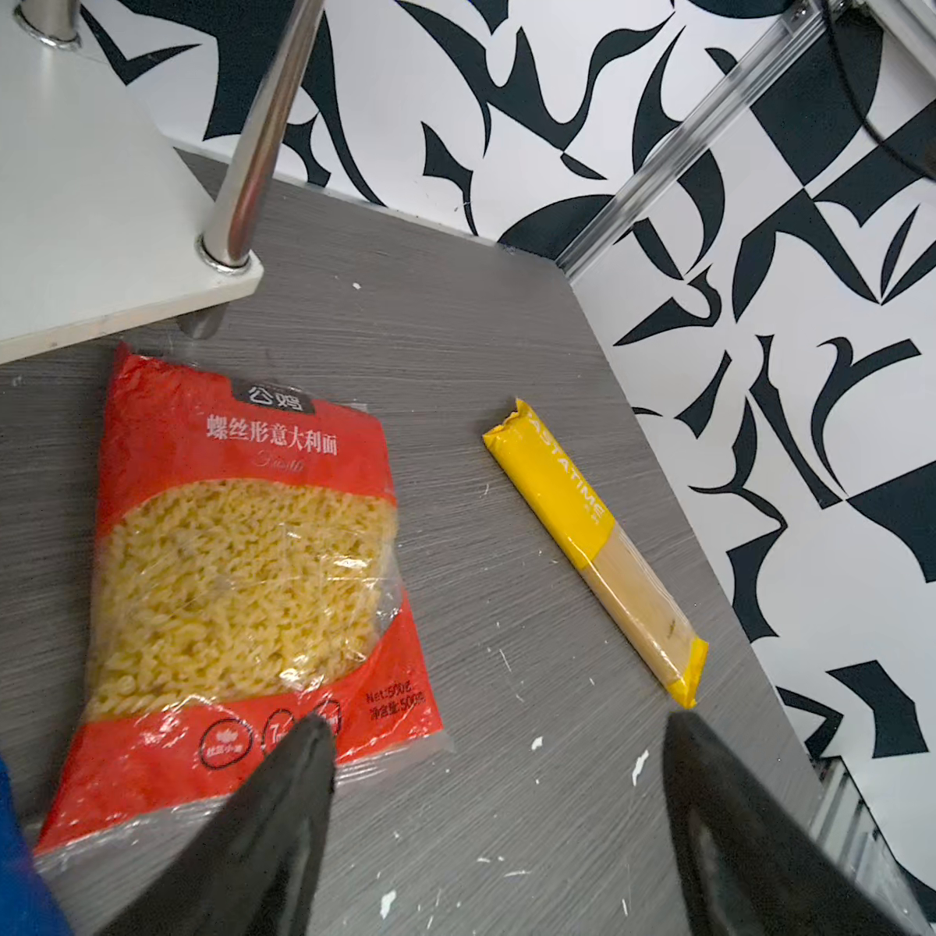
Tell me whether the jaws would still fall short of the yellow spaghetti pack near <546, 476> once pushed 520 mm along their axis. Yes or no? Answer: No.
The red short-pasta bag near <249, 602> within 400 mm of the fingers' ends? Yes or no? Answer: Yes.
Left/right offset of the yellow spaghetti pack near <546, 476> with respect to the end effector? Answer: 54 mm to the right to line up with the yellow spaghetti pack near <546, 476>.
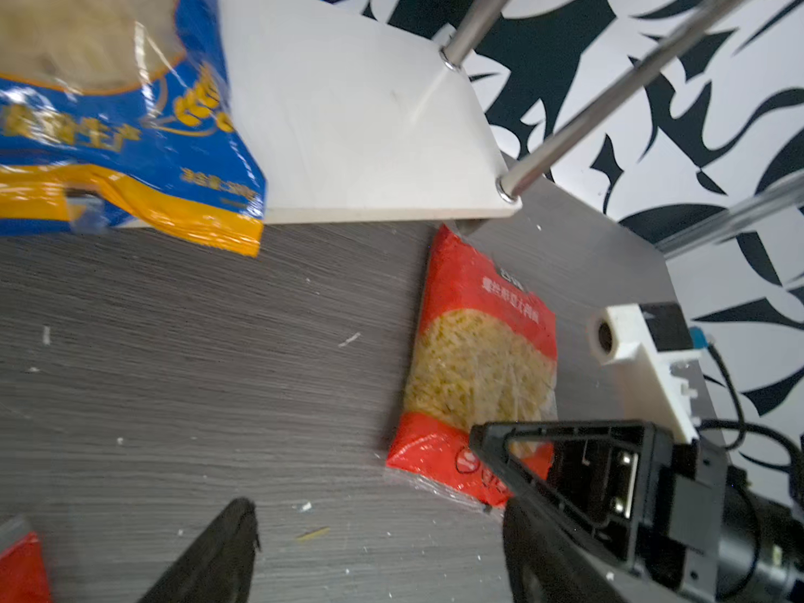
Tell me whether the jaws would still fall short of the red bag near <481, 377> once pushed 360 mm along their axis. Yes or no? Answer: No.
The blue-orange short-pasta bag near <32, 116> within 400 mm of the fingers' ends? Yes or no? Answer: Yes.
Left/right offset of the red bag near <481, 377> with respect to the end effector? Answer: 90 mm to the right to line up with the red bag near <481, 377>.
